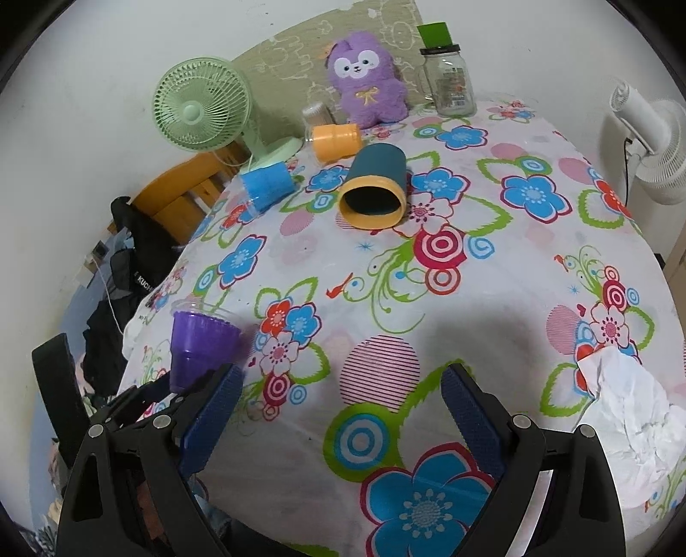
spatial distance the spot at pixel (443, 214) to the spot at pixel (179, 223) (mm)	1013
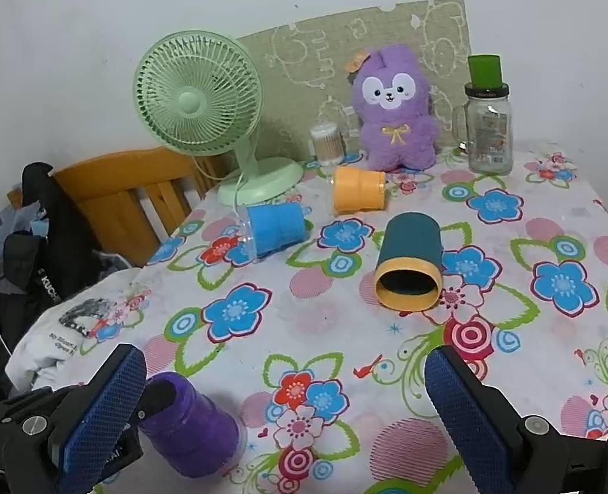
spatial distance the spot at pixel (248, 128) to the spot at pixel (457, 19) (mm)	426
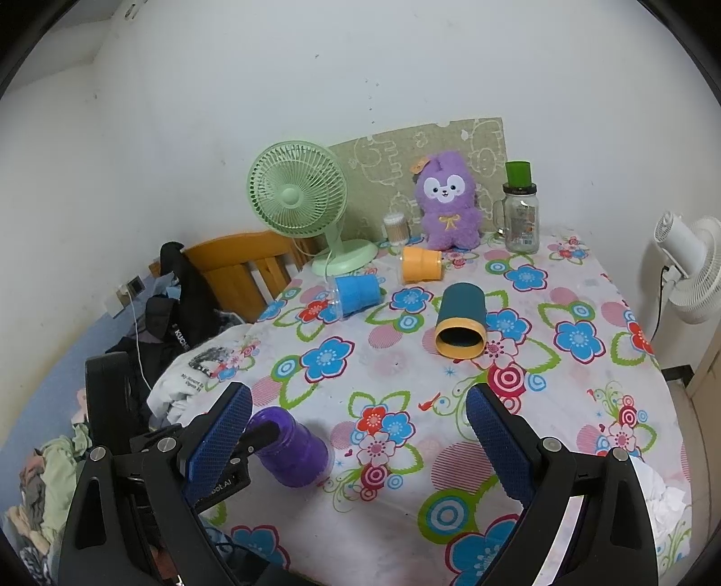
spatial distance the spot at pixel (194, 270) to the spot at pixel (282, 99) (mm)	727
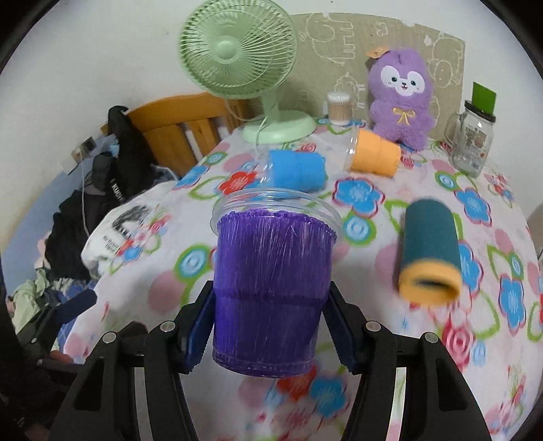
spatial distance the spot at pixel (343, 81) to the spot at pixel (436, 147) (mm)	264
